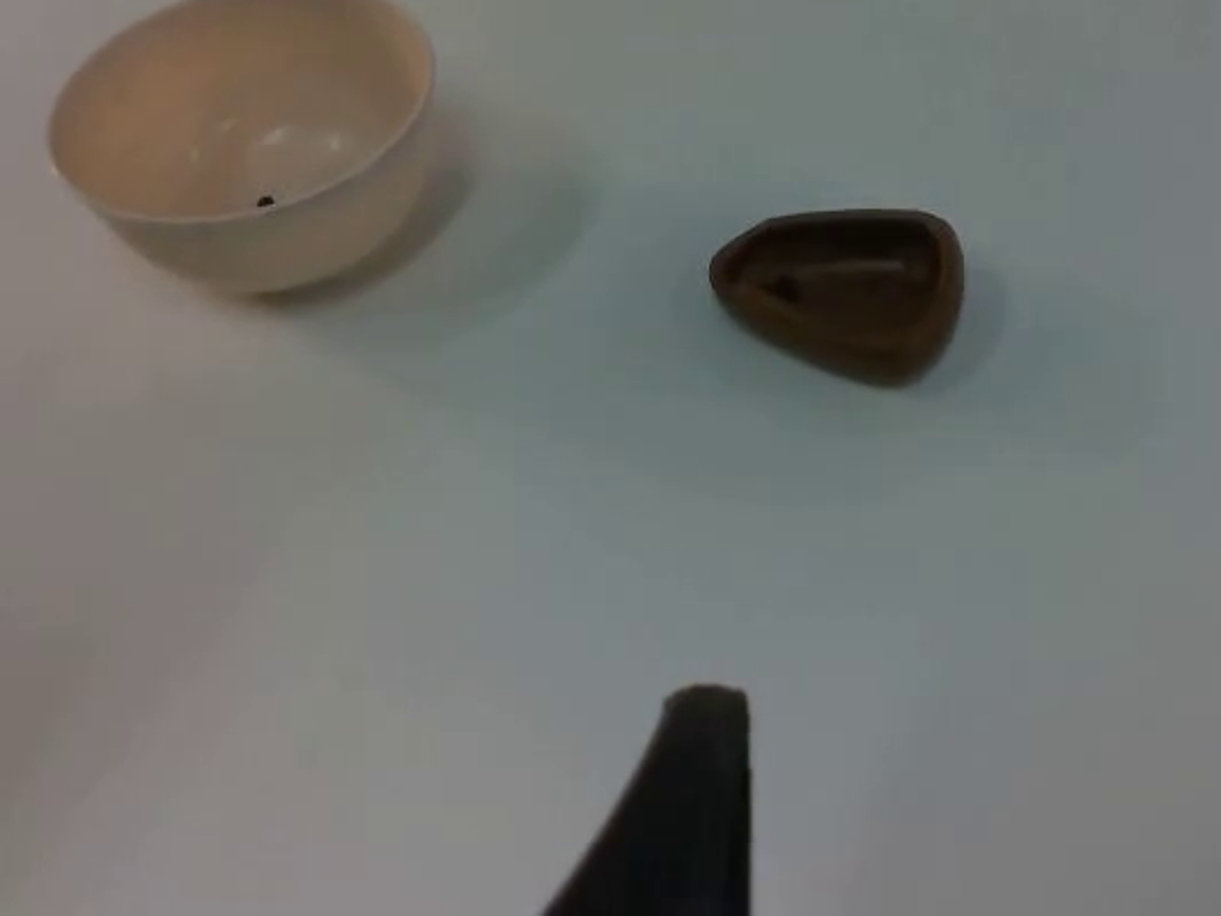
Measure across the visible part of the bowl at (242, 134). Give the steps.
True span ≈ 14.0 cm
Opposite edges: (49, 136), (425, 136)
Span in the image = 425 - 49 = 376 px
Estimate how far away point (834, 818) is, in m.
0.406
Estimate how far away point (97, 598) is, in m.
0.474
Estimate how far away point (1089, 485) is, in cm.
47.6
